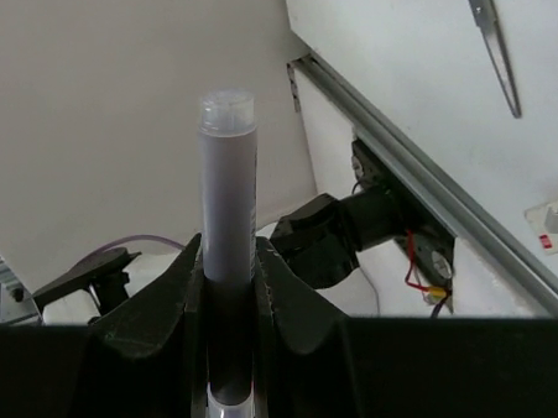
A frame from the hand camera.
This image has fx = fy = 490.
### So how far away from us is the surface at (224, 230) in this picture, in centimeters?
Its depth is about 10.3 cm.

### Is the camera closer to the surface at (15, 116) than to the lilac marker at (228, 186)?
No.

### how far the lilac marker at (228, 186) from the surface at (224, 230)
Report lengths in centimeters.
~1.1 cm

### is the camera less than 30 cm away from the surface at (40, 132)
No.

